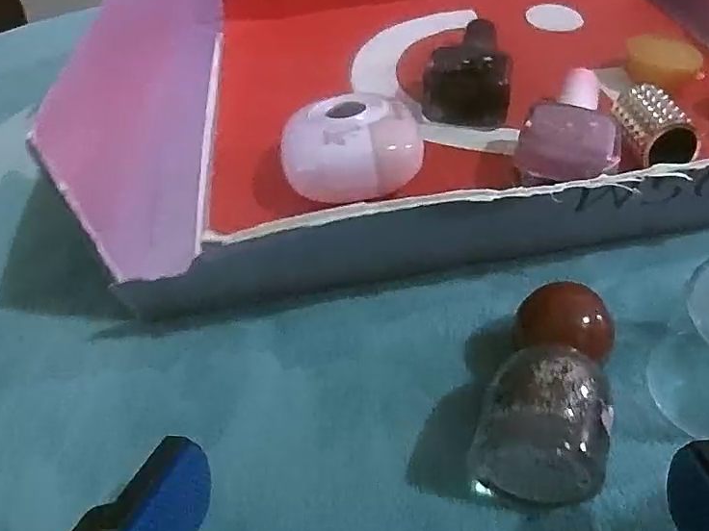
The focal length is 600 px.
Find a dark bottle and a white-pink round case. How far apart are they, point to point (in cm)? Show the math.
Dark bottle: at (466, 76), depth ≈ 22.0 cm
White-pink round case: at (351, 148), depth ≈ 17.4 cm
Gap in the image plane ≈ 5.4 cm
Depth gap = 22.0 − 17.4 = 4.6 cm
Straight-line distance = √(gap in the image plane² + depth gap²) = √(5.4² + 4.6²) = 7.1 cm
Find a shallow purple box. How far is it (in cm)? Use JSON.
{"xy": [153, 129], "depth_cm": 19.2}
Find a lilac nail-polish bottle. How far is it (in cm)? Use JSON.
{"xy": [567, 134], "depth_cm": 19.3}
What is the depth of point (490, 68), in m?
0.225
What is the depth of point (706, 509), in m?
0.092
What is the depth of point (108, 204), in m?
0.147
